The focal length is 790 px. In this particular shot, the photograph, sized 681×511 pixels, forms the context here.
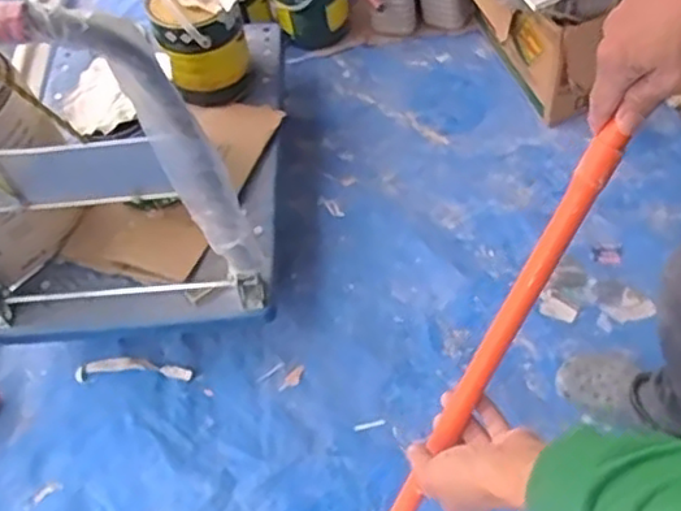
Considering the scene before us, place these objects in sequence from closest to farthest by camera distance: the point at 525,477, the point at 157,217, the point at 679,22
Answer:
1. the point at 679,22
2. the point at 525,477
3. the point at 157,217

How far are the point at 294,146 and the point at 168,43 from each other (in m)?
0.33

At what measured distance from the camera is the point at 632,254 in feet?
4.68

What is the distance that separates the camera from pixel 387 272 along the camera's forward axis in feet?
4.67

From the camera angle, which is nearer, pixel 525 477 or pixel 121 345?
pixel 525 477

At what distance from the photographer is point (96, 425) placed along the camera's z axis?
4.371 ft

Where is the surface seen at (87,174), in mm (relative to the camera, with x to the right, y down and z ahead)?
(-315, -102, 1010)

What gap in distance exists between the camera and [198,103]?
4.640ft

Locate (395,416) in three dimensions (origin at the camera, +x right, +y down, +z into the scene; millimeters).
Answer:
(90, 259, 1282)

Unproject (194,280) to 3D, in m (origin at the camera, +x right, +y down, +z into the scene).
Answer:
(-0.228, 0.038, 1.264)

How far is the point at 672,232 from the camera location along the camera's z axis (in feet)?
4.73

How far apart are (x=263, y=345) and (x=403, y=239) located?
318 millimetres

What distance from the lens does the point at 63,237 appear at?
1331 mm

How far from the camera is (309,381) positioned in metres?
1.34

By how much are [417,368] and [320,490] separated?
24.7cm

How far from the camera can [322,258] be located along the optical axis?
4.776 feet

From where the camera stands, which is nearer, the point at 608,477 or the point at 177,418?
the point at 608,477

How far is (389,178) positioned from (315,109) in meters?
0.23

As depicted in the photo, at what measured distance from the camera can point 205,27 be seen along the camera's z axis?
1.31m

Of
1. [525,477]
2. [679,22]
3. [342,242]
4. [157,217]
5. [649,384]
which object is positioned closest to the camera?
[679,22]

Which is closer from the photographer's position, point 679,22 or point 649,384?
point 679,22

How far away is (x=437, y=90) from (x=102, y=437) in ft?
2.96

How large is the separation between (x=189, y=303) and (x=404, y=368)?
368mm
